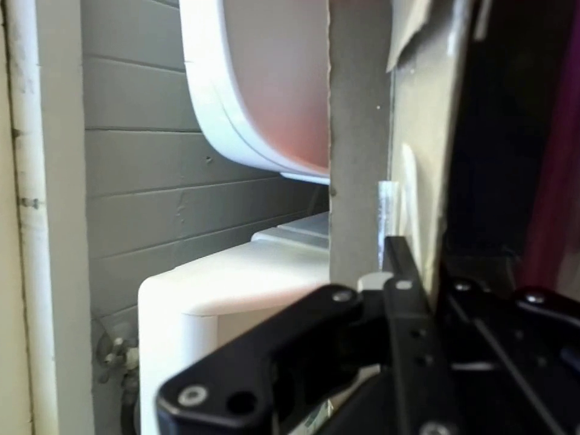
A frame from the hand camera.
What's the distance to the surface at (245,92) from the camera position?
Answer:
~0.344 meters
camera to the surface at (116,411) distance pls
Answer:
~0.653 meters
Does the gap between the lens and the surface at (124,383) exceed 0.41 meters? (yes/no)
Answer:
yes
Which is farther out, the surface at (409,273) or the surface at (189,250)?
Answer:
the surface at (189,250)
